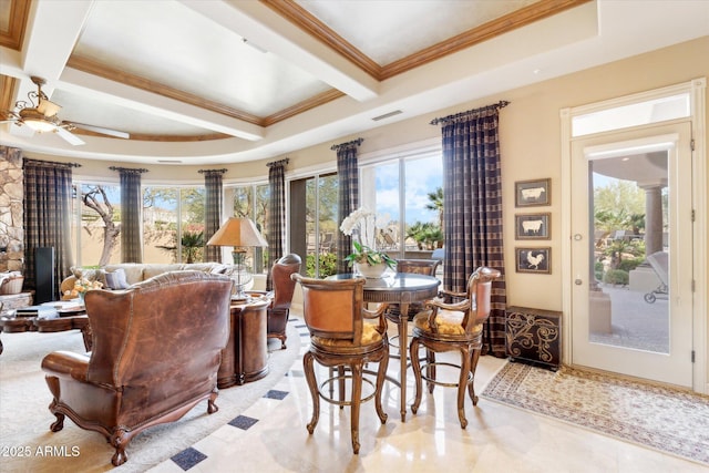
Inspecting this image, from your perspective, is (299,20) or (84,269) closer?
(299,20)

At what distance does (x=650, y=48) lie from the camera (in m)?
2.73

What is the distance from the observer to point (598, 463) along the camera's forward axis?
1820mm

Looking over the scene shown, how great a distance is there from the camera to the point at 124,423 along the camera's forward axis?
184cm

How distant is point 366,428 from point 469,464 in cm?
68

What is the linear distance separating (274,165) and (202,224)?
2518mm

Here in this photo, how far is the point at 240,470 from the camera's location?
1.79m

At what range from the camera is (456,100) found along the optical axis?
3.73m

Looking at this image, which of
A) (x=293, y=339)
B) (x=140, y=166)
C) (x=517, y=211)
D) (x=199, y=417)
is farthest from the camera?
(x=140, y=166)

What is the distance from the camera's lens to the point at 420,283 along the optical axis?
2.43 meters

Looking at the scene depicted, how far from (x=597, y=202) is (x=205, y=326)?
3.61m

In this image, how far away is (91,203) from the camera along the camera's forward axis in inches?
268

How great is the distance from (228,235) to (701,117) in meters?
4.17

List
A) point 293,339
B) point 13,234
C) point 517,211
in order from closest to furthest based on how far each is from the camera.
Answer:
point 517,211
point 293,339
point 13,234

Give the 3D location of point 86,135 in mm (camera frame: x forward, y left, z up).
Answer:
(5988, 5027, 1894)

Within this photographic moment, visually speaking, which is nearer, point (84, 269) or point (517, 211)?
point (517, 211)

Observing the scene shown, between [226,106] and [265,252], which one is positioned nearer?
[226,106]

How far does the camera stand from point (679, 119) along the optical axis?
2691mm

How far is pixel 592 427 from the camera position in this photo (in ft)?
7.06

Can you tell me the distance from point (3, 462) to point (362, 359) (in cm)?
218

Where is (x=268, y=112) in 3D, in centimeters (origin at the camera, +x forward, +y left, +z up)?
(510, 137, 199)

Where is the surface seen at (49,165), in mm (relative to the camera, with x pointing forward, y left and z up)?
(6055, 5799, 1347)

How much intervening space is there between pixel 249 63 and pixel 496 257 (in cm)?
350
